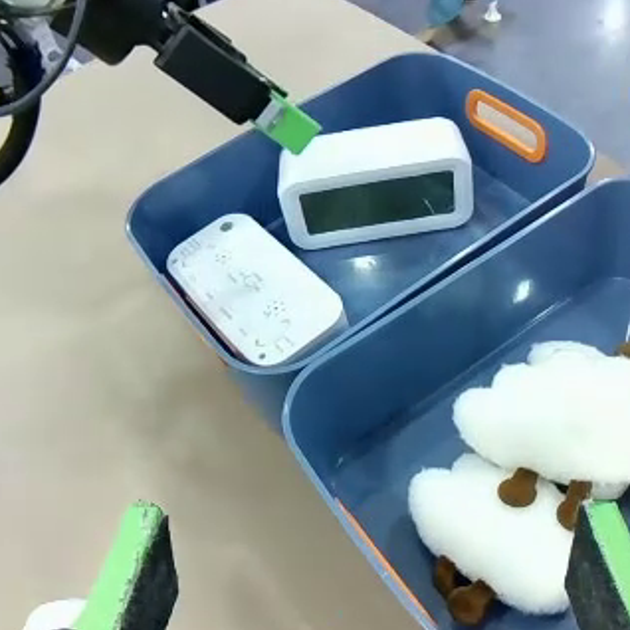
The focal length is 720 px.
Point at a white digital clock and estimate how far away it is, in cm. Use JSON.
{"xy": [389, 181], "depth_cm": 47.8}
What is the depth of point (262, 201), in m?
0.537
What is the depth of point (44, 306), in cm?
56.3
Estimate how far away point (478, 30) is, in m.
2.228
